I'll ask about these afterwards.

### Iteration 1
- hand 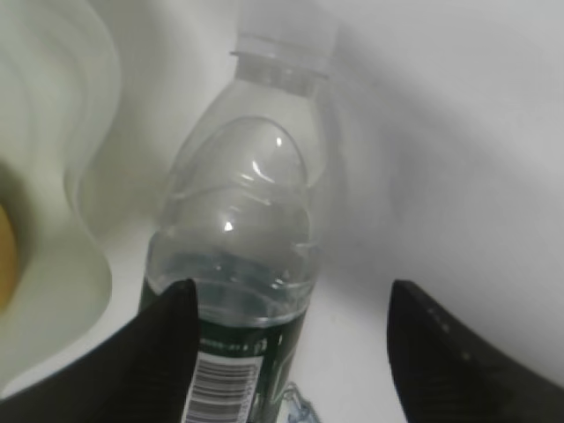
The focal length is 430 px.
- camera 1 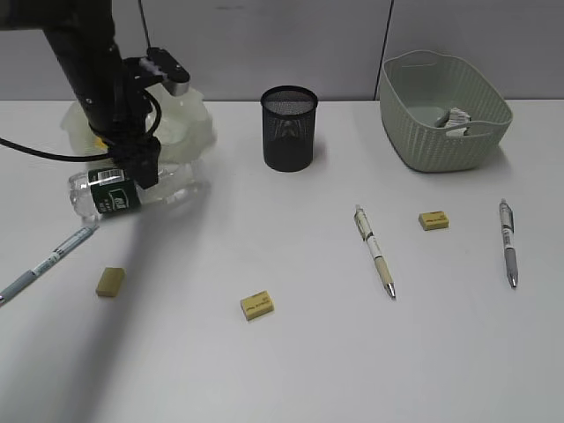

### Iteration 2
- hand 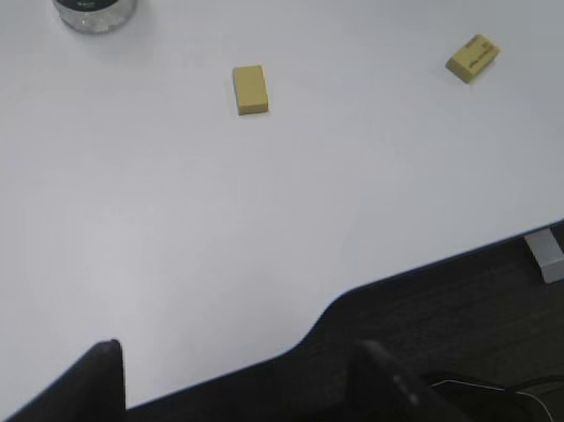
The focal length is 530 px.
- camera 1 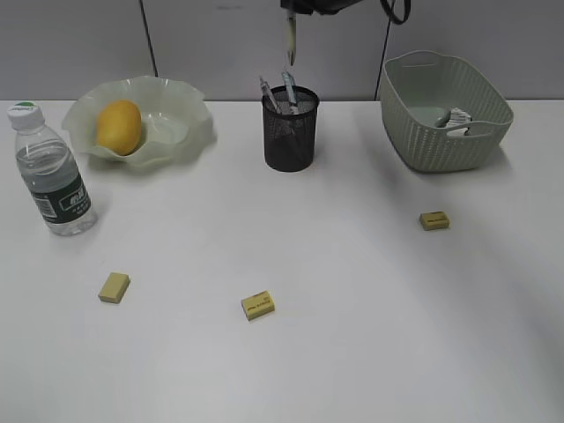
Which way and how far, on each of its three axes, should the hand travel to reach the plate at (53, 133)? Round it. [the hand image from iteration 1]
left 4 inches, up 1 inch, forward 3 inches
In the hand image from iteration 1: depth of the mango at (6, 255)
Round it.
7 inches
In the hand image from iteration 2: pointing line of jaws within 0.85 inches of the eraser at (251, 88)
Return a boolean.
false
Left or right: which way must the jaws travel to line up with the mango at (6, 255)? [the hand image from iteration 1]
left
